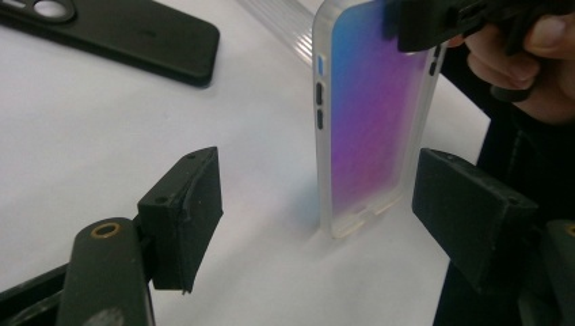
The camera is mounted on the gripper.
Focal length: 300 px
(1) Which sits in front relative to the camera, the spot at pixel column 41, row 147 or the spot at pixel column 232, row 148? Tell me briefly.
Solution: It looks like the spot at pixel column 41, row 147 is nearer.
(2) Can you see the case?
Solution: Yes.
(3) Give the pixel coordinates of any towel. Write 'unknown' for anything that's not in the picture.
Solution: unknown
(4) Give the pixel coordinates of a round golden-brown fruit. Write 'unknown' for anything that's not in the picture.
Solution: unknown
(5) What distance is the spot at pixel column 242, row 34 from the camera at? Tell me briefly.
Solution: The camera is 0.297 meters from the spot at pixel column 242, row 34.
